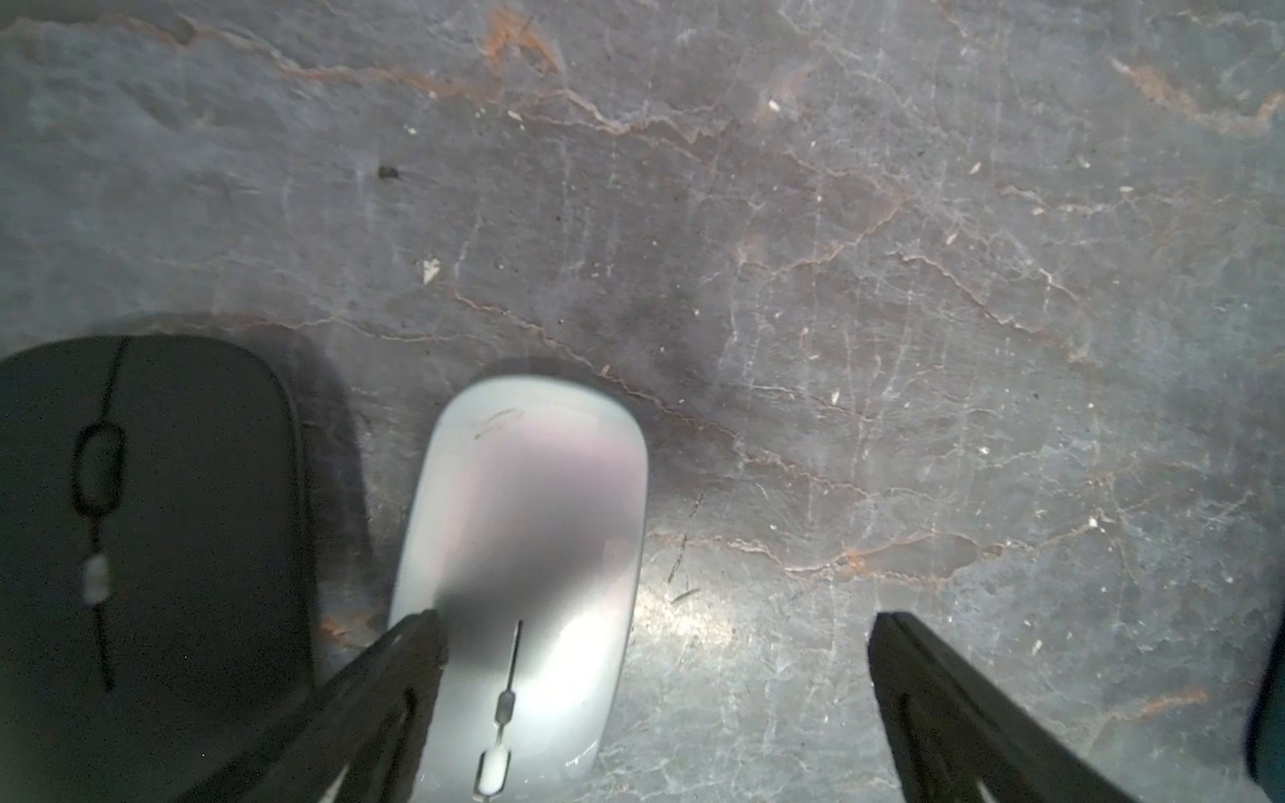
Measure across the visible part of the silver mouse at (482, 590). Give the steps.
Physical span ~ 5.6 cm
Endpoints: (397, 575), (631, 616)
Span in the image = sqrt((631 - 397)**2 + (616 - 575)**2) = 238 px
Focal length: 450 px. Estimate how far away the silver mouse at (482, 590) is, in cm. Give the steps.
Depth = focal length * physical span / span in the image = 450 * 5.6 / 238 = 10.6 cm
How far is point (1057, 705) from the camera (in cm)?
19.5
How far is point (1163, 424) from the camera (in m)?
0.197
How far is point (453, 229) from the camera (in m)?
0.115
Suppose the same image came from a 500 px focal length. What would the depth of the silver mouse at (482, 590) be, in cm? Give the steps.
Depth = focal length * physical span / span in the image = 500 * 5.6 / 238 = 11.8 cm
